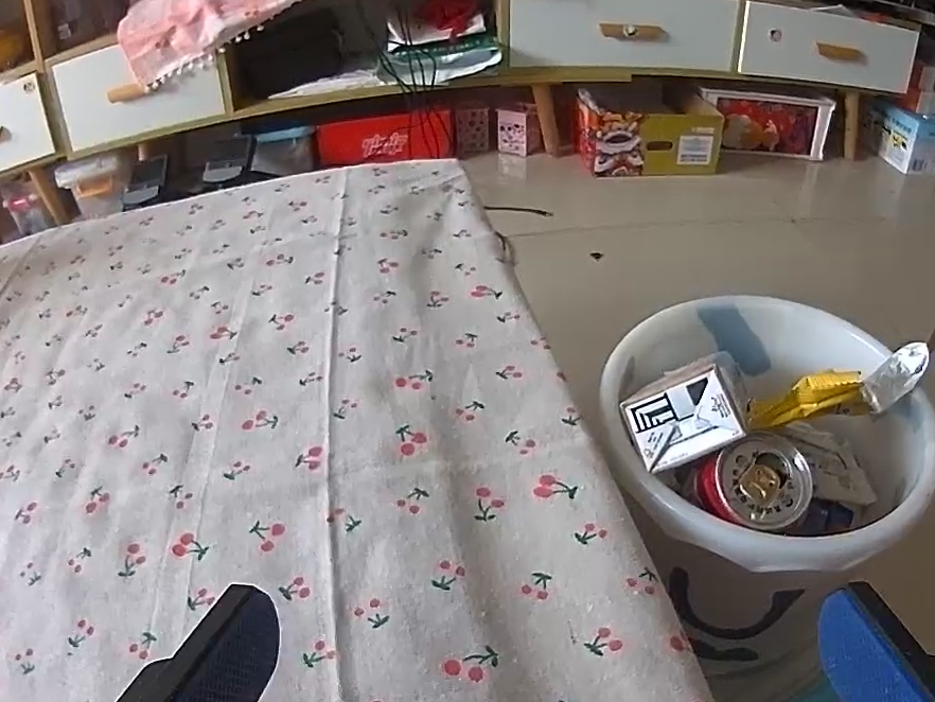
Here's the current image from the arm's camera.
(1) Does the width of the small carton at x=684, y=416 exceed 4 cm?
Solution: Yep.
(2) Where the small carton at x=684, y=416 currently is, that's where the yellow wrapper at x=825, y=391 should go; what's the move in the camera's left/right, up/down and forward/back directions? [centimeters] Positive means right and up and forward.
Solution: (-6.6, -1.1, +0.5)
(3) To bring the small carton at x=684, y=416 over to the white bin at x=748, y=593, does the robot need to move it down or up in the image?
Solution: down
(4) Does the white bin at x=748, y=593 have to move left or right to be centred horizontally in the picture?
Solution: left
